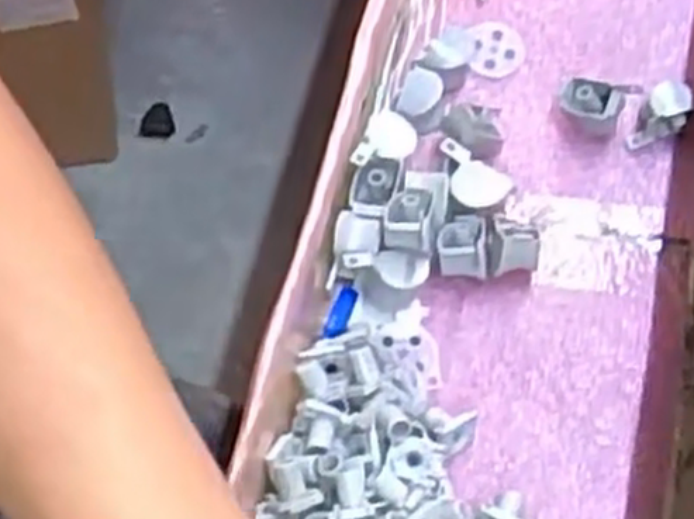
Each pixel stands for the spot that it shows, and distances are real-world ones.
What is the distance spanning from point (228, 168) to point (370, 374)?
0.847 meters

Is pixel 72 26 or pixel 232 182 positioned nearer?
pixel 72 26

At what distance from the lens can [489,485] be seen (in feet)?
1.392

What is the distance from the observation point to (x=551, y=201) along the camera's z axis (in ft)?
1.578

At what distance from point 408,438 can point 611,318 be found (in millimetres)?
104

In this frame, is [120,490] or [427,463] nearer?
[120,490]

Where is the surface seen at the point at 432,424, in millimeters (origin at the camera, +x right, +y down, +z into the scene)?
(33, 63, 422)

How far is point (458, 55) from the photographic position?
0.501 metres

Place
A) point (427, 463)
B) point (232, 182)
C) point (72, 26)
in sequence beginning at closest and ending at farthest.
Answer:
point (427, 463) → point (72, 26) → point (232, 182)

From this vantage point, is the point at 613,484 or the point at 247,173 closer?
the point at 613,484

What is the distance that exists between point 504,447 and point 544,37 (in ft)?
0.656

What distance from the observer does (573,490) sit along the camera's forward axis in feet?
1.394

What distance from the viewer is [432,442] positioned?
1.359 ft

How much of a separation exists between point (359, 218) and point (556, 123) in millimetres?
106

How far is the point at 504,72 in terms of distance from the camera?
51.1 centimetres

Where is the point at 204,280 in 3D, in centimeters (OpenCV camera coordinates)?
(-14.5, 2.1, 113.6)

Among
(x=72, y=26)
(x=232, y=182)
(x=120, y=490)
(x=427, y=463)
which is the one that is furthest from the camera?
(x=232, y=182)

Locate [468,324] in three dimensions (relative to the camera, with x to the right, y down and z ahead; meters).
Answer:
(0.050, 0.027, 0.457)

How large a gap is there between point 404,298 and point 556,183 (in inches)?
3.55

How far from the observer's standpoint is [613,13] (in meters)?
0.517

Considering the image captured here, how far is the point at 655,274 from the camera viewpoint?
0.465 metres

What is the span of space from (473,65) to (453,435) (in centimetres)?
18.0

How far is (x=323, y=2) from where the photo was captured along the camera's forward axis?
51.93 inches
